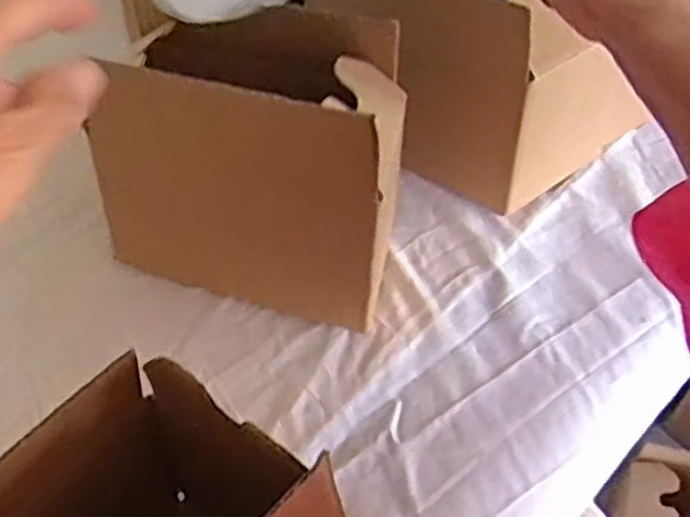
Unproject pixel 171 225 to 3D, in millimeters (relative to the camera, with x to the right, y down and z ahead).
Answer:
(-106, -20, 481)

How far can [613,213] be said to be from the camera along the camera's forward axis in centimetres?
58.9

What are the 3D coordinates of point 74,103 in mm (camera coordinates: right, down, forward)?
(-82, -47, 233)

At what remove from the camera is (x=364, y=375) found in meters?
0.485

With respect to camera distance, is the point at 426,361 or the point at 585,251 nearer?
the point at 426,361

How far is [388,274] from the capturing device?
536 mm

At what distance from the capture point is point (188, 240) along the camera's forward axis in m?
0.486

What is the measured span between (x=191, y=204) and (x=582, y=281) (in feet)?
0.853

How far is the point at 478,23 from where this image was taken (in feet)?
1.526

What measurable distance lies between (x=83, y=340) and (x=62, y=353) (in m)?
0.015

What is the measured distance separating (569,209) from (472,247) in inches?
3.06

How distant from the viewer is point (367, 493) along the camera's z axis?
44.2cm

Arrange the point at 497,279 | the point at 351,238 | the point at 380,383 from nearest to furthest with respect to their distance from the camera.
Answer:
the point at 351,238
the point at 380,383
the point at 497,279

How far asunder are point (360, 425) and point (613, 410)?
0.155 metres

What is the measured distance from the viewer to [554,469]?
467 millimetres

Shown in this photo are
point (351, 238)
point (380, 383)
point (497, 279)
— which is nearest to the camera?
point (351, 238)

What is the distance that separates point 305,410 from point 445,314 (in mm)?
112

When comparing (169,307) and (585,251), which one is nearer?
(169,307)

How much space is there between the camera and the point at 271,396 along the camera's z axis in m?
0.471

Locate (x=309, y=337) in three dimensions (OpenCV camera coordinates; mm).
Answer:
(-23, 49, 500)

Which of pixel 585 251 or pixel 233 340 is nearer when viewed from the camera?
pixel 233 340

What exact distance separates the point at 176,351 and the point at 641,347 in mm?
282

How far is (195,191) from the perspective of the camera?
452mm
